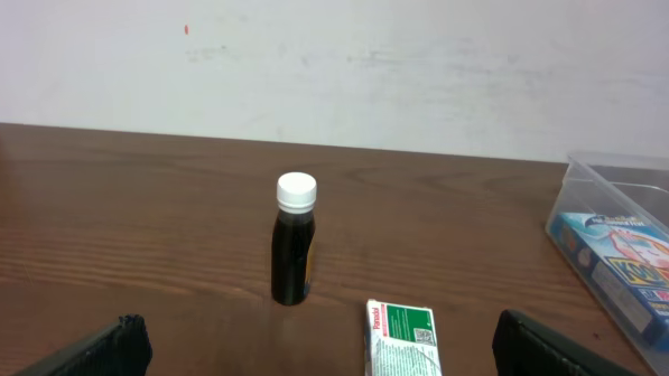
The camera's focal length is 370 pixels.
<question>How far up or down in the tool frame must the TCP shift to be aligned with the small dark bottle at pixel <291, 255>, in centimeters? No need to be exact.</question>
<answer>9 centimeters down</answer>
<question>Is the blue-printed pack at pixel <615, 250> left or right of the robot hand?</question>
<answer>Right</answer>
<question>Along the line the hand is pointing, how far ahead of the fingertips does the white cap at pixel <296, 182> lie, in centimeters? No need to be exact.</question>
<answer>18 centimeters</answer>
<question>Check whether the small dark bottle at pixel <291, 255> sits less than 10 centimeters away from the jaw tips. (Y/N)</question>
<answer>N</answer>
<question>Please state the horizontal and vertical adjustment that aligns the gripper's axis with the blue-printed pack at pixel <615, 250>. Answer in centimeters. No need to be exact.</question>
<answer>28 centimeters to the right, 12 centimeters down</answer>
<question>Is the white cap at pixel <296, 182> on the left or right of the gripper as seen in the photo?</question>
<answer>Left</answer>
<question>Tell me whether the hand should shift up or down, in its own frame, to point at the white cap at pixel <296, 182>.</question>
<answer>Down</answer>
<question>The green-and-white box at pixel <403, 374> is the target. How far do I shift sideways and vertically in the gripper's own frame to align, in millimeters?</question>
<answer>59 millimeters to the right, 130 millimeters down</answer>
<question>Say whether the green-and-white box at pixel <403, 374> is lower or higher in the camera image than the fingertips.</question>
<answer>Lower</answer>
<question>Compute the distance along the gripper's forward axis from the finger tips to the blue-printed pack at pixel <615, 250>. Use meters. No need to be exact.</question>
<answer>0.21 meters</answer>
